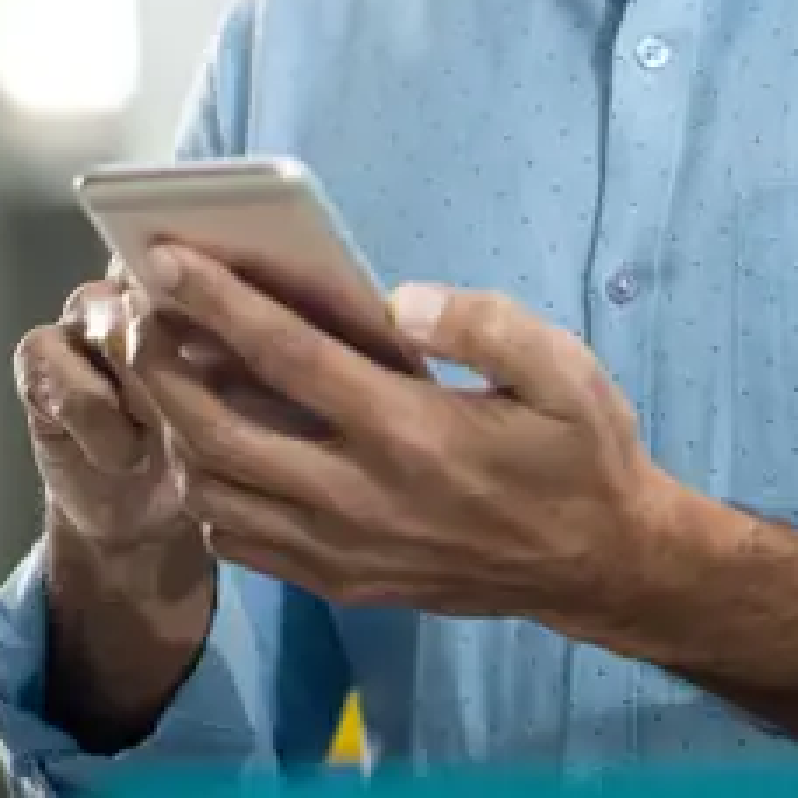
Estimate how far from the lens the smartphone seen at <253, 239> is. (Unit: centimetres) Roughly is fine.
118

